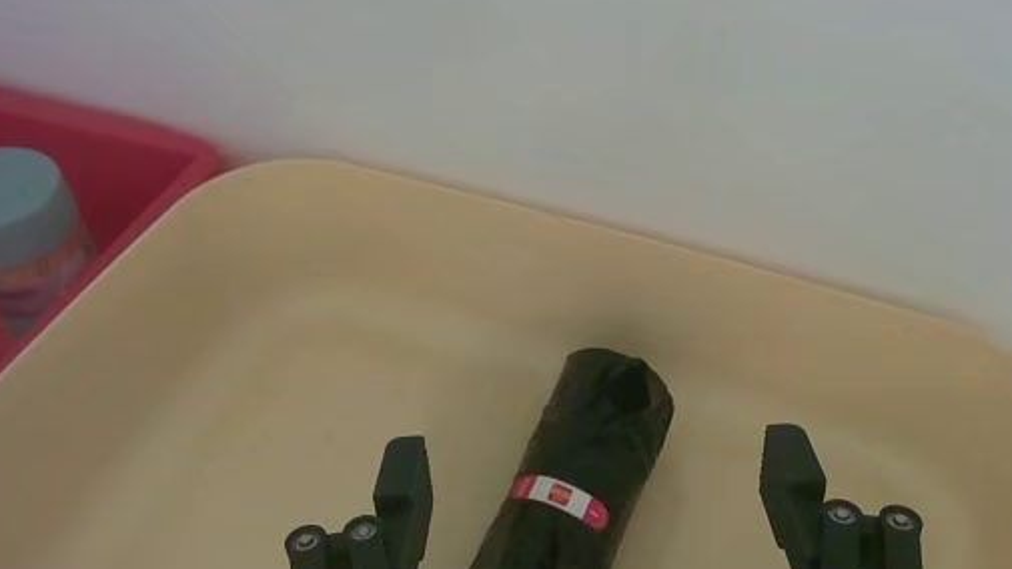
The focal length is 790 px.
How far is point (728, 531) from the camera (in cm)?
32.3
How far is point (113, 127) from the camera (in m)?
0.345
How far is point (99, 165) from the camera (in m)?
0.354
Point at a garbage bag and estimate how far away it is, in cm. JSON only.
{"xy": [572, 499], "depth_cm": 27.7}
